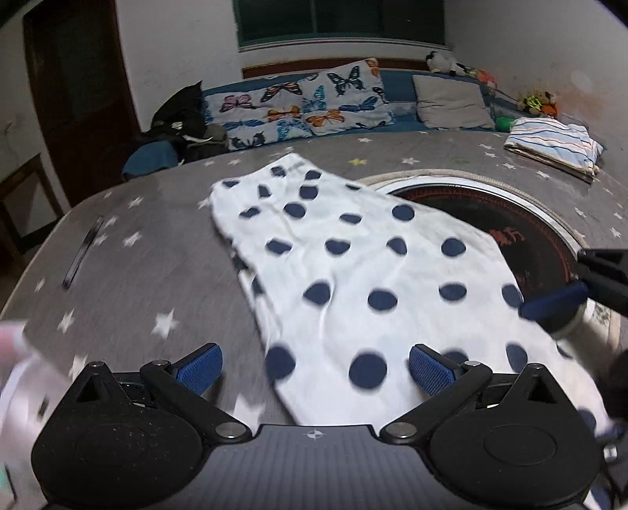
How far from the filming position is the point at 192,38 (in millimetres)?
1292

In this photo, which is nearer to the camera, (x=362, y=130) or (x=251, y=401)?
(x=251, y=401)

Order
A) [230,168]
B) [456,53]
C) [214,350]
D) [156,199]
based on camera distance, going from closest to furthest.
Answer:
[214,350] → [156,199] → [230,168] → [456,53]

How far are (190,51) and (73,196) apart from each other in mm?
1503

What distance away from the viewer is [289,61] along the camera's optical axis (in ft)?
5.782

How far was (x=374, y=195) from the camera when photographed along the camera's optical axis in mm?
272

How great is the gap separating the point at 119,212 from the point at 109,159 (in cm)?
205.0

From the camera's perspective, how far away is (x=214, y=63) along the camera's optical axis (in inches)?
57.52

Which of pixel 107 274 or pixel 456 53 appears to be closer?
pixel 107 274

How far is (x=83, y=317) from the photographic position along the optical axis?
0.654ft

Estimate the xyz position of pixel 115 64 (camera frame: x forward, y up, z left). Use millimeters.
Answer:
(1243, 1459, 1397)

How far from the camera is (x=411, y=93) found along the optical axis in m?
1.692

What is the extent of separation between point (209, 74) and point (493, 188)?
1.945m

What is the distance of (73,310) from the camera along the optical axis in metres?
0.206

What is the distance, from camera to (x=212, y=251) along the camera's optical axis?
0.820ft

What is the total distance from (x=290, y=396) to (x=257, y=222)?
160 mm

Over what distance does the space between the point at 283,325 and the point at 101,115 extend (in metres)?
2.372

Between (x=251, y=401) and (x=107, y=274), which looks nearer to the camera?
(x=251, y=401)

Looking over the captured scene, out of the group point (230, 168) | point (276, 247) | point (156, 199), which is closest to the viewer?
point (276, 247)

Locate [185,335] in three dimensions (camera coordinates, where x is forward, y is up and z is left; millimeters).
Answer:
(183, -41, 90)

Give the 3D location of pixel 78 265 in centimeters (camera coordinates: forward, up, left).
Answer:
(26.1, 1.2, 28.3)

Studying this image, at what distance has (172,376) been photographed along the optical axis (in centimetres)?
9.3

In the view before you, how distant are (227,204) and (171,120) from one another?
1586mm
